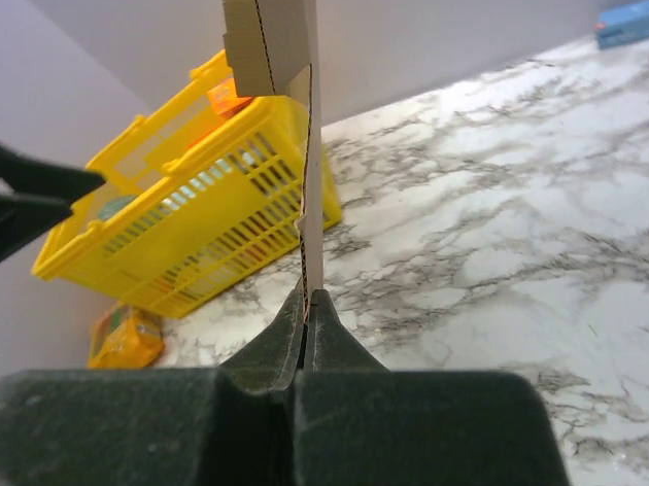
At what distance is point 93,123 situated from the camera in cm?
85.1

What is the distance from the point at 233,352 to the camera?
0.610 meters

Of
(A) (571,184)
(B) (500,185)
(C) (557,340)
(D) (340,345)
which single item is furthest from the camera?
(B) (500,185)

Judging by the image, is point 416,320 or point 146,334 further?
point 146,334

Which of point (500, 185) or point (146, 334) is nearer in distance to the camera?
point (500, 185)

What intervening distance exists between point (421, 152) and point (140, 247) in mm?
445

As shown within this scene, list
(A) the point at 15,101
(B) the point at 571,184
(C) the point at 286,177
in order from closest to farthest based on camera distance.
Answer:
1. (B) the point at 571,184
2. (C) the point at 286,177
3. (A) the point at 15,101

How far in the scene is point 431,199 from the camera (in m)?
0.560

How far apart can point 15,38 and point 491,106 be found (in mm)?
860

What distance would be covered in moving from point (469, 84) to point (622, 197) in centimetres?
33.4

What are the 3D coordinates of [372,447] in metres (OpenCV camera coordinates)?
(0.004, 0.015, 0.030)

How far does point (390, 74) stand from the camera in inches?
28.34

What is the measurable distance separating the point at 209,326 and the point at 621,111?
65.3 cm

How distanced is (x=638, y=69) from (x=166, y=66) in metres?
0.805

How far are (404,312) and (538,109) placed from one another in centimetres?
33.3

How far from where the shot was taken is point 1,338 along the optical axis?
2.280 ft

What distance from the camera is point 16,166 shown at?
367 mm

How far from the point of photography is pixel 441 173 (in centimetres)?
57.6

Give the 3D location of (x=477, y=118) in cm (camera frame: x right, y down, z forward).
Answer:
(22.8, -18.5, 60.0)

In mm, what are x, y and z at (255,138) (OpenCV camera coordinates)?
(-83, -127, 492)

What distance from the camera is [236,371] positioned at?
7.7 cm

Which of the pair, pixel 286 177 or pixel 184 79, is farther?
pixel 184 79

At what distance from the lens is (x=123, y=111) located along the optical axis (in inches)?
35.58
